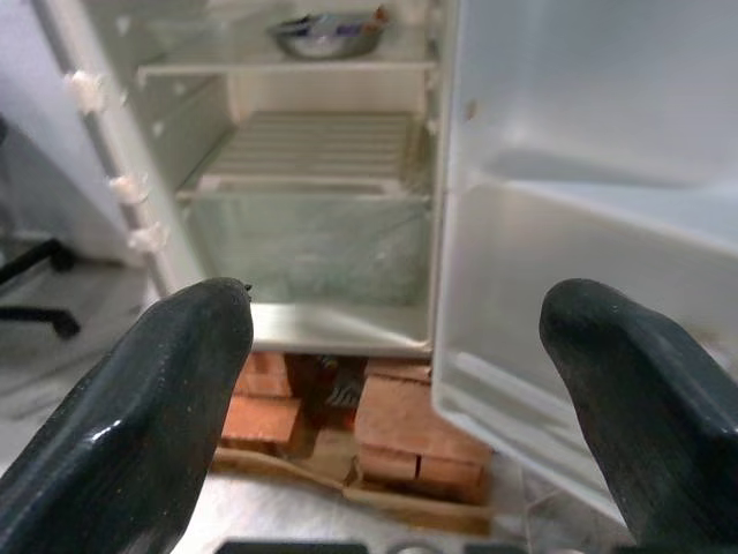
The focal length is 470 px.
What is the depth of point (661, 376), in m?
0.066
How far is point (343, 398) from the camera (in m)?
0.943
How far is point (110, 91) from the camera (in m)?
0.540
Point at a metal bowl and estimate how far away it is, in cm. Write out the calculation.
Position in the image: (329, 31)
Endpoints: (276, 42), (385, 30)
Span in the image = sqrt((385 - 276)^2 + (42 - 30)^2) = 110 px
Real span ≈ 13.3 cm
Distance = focal length * real span / span in the image = 470 * 13.3 / 110 = 56.8 cm
